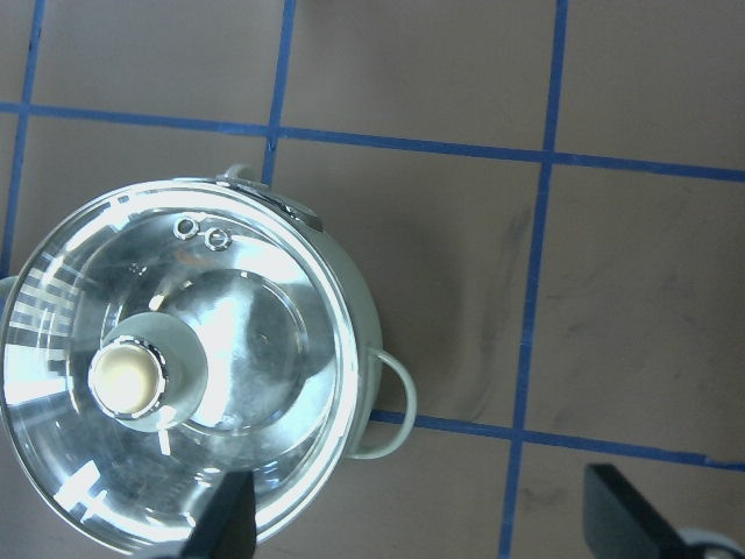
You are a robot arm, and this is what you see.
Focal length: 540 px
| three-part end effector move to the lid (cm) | 12.4 left, 0.4 up, 14.8 forward |
